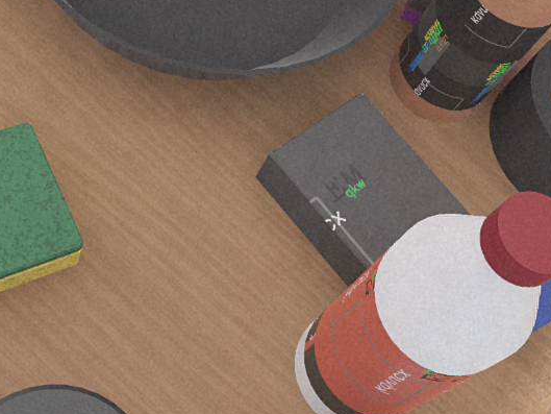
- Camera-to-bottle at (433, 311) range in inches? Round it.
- Approx. 14 inches
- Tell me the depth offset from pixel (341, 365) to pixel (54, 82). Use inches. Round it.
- Approx. 3 inches
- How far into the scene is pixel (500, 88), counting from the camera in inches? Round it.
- Approx. 23 inches
